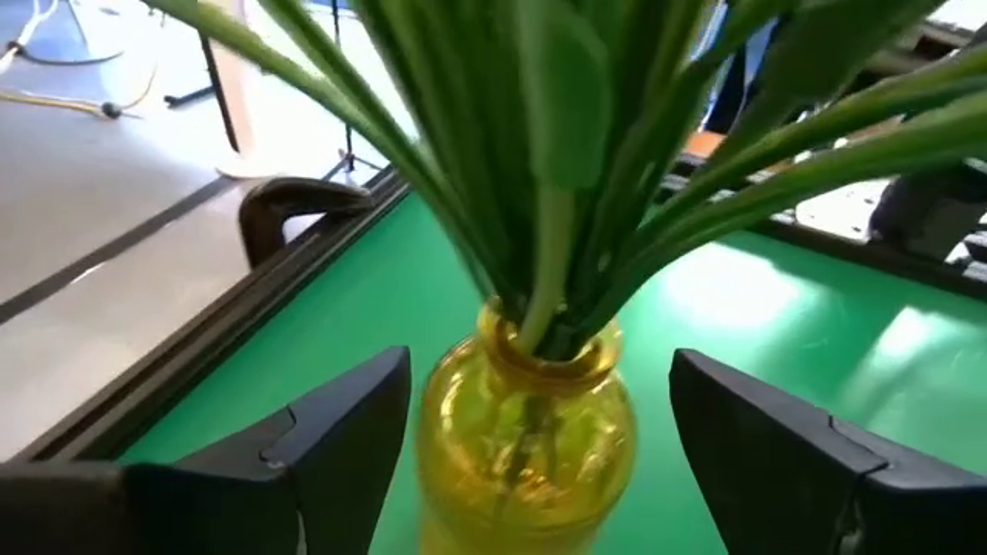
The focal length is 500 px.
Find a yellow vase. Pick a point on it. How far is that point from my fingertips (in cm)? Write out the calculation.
Where the fingertips would meet: pixel (543, 371), depth ≈ 11.0 cm
Yellow vase: pixel (523, 440), depth ≈ 10.1 cm
Forward = object depth - fingertip depth = 10.1 - 11.0 = -0.9 cm
Right of the fingertips ≈ -0.5 cm
Down from the fingertips ≈ 1.2 cm
Distance = √(forward² + right² + down²) = √((-0.9)² + (-0.5)² + 1.2²) = 1.6 cm
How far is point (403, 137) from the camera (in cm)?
7.4
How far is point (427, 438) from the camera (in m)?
0.111
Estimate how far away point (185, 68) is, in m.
2.579
